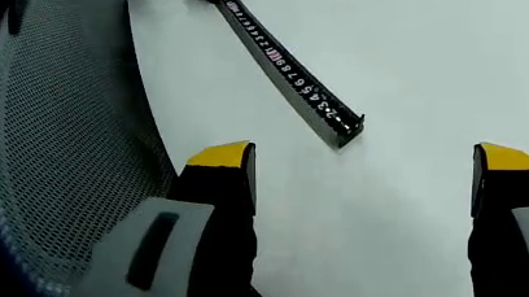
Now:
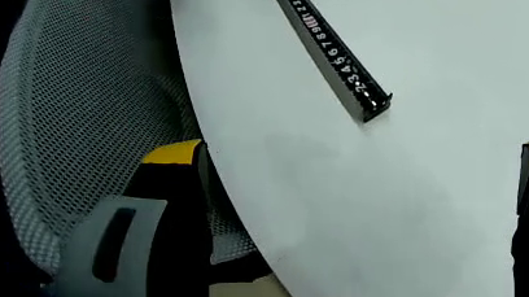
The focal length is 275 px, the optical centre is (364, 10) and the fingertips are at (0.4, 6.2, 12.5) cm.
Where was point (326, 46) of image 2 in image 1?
[292, 77]
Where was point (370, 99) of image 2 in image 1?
[342, 123]
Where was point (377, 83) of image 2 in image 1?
[348, 107]
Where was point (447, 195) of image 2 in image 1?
[424, 209]
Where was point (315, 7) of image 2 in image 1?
[278, 40]
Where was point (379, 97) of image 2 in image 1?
[351, 120]
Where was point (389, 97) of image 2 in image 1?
[361, 119]
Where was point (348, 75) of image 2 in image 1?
[317, 103]
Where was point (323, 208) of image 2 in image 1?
[309, 236]
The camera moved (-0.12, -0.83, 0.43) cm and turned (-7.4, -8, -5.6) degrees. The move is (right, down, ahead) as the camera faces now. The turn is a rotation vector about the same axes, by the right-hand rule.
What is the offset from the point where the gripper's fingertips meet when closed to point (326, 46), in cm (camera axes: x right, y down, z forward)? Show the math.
Match in image 1: (292, 77)
Lens distortion: too large to triangulate
Estimated depth ~ 23.2 cm
Right of the camera = (x - centre x) * depth / focal length = (326 - 364) * 23.2 / 275 = -3.2 cm
Down from the camera = (y - centre y) * depth / focal length = (46 - 10) * 23.2 / 275 = 3.0 cm
Offset = (right, down, depth) - fingertips = (-3.2, 3.0, 23.2) - (0.4, 6.2, 12.5) = (-3.6, -3.2, 10.7) cm
Between the fingers? no
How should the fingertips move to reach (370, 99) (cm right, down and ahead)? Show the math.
Match in image 1: (342, 123)
Lens distortion: too large to triangulate
Estimated depth ~ 19.6 cm
Right of the camera ~ 0.4 cm
Down from the camera ~ 6.6 cm
Offset = (right, down, depth) - fingertips = (0.4, 6.6, 19.6) - (0.4, 6.2, 12.5) = (0.0, 0.4, 7.1) cm
Between the fingers? no
